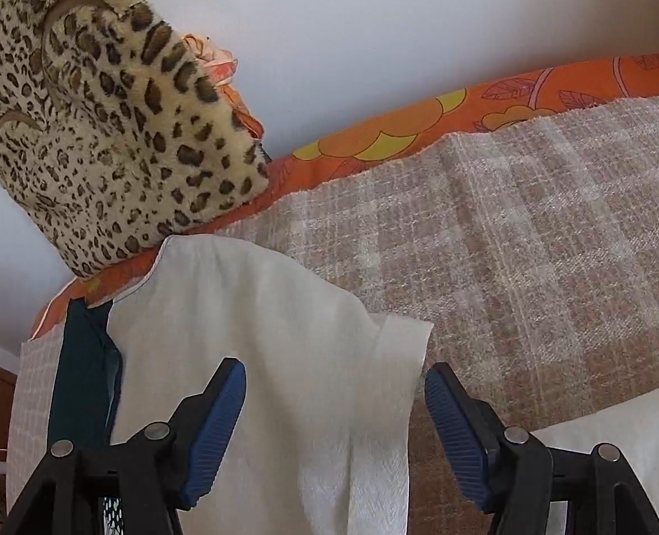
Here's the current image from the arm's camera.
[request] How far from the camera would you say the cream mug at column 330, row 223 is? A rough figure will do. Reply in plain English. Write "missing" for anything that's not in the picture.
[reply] missing
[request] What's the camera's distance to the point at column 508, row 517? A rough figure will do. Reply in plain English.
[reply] The point at column 508, row 517 sits 5 cm from the camera.
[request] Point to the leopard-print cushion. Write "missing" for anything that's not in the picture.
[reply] column 104, row 131
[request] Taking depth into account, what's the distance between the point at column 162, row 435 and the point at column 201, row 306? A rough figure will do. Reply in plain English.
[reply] Straight-line distance, the point at column 162, row 435 to the point at column 201, row 306: 18 cm.
